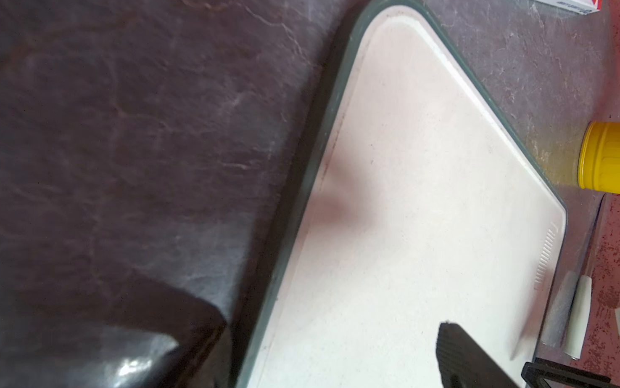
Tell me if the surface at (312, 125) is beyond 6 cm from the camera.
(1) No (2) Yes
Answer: 2
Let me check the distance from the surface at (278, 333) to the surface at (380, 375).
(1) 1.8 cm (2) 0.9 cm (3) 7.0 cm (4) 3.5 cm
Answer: 3
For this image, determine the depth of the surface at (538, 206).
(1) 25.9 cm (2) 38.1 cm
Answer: 1
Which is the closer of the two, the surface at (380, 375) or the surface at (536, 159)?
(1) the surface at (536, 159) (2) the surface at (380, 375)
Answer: 2
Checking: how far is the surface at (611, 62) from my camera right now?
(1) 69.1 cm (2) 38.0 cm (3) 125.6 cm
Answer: 2
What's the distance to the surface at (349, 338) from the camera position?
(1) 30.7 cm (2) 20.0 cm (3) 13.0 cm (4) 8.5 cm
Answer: 3
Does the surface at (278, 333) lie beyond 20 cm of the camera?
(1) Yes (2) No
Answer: 2
